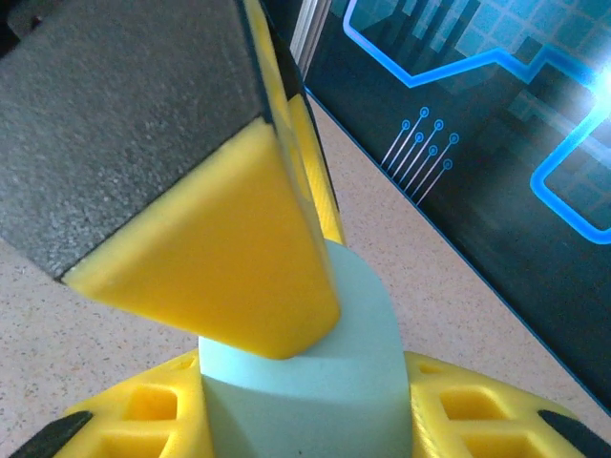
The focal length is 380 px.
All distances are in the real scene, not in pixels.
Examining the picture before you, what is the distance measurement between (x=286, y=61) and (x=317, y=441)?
10.1cm

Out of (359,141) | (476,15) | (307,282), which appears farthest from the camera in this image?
(359,141)

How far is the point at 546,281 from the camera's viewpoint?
539mm

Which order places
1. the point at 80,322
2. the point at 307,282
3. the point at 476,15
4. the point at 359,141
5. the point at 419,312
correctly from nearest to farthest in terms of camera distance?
1. the point at 307,282
2. the point at 80,322
3. the point at 419,312
4. the point at 476,15
5. the point at 359,141

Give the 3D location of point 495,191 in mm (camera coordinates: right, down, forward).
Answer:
(290, -64, 573)

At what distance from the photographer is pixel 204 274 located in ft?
0.182

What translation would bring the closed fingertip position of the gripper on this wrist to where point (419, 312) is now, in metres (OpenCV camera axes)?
(0.149, 0.072, 0.404)

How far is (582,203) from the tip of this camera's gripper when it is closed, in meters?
0.536

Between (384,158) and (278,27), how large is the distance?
36.3cm

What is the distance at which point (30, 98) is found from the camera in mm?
51

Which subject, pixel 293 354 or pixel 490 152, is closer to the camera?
pixel 293 354

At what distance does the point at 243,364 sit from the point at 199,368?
0.012 m

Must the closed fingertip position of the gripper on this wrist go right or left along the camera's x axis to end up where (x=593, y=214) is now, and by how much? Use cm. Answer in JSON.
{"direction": "right", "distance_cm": 36.8}

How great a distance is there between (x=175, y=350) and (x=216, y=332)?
1.092 feet

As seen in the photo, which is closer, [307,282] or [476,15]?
[307,282]

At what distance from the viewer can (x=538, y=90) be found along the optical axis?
497 millimetres

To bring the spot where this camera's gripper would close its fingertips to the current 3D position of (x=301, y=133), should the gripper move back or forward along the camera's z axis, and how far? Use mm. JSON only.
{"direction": "forward", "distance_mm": 22}

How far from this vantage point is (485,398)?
6.6cm

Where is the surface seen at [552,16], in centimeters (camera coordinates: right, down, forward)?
(31.1, -27.4, 46.9)

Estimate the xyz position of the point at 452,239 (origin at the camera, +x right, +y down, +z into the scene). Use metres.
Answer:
(0.253, 0.012, 0.649)

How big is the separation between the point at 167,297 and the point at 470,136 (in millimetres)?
619

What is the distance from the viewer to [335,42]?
2.527ft

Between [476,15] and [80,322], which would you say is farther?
[476,15]

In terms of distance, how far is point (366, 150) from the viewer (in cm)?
76.5

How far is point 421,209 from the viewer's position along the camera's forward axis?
0.687 m

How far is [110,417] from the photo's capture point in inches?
2.41

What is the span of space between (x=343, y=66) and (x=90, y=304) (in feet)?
2.124
